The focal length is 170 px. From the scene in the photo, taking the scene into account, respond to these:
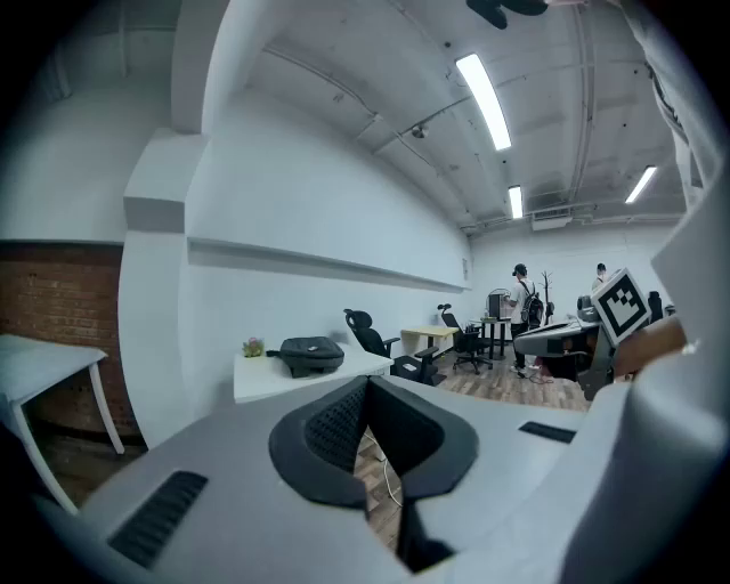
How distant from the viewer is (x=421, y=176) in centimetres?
247.9

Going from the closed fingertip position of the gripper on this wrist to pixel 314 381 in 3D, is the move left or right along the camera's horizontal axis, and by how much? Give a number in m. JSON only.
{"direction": "left", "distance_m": 0.234}

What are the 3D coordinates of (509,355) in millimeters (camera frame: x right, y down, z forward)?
(2847, 1290, 2778)

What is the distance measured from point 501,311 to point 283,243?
338.9 centimetres

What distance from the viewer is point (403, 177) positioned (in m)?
2.397

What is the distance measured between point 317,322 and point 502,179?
13.096 feet

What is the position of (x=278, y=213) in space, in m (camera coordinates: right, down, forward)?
(-0.669, -0.586, 1.157)

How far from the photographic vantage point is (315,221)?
4.493 feet

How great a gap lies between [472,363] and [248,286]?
3176 millimetres

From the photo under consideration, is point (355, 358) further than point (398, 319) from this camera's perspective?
No

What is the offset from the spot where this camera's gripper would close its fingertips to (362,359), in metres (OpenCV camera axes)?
(-0.040, 0.355, 0.875)

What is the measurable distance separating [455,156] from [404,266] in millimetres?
2060

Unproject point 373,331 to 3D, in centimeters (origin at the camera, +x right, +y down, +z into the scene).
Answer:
(4.4, 29.2, 123.5)

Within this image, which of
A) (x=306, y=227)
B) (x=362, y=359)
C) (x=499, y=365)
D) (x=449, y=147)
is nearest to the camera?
(x=362, y=359)

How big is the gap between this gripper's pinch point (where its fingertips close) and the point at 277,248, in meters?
1.290

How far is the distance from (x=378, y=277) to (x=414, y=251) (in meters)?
0.775

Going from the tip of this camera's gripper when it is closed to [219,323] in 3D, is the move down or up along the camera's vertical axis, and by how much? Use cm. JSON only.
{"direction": "down", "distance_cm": 17.1}

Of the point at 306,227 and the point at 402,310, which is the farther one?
the point at 402,310

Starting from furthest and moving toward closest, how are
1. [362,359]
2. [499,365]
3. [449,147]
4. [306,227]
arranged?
[499,365] → [449,147] → [306,227] → [362,359]

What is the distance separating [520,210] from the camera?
2.516 meters

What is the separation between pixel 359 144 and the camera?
1.799 metres

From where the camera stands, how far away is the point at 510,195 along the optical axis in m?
2.186

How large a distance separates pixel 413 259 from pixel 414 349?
136.5cm

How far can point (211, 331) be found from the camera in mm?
934

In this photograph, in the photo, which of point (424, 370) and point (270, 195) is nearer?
point (270, 195)

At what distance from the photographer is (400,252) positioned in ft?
7.155

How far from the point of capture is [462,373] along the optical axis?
7.581 ft
